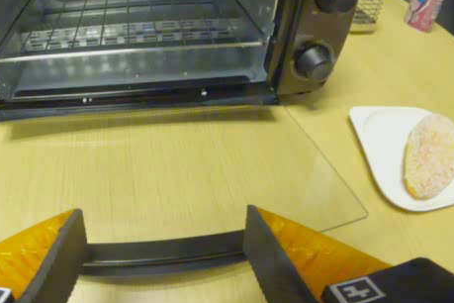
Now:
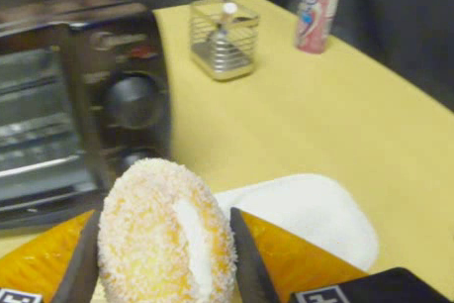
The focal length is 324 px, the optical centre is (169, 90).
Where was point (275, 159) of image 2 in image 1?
[397, 98]
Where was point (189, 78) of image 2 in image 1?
hidden
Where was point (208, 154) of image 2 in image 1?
[345, 83]
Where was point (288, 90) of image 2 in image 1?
[403, 51]
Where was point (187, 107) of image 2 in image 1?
hidden
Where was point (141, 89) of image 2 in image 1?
out of view
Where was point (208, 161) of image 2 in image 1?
[345, 88]
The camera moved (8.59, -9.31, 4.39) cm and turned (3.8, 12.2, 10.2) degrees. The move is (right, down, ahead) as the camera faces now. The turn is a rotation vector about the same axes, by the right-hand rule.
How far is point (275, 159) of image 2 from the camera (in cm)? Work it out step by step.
Match in image 1: (397, 98)
Lens distortion: too large to triangulate
Depth ≈ 32.6 cm
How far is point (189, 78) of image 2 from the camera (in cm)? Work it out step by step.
Match in image 1: hidden, so can't triangulate
Depth ≈ 45.5 cm
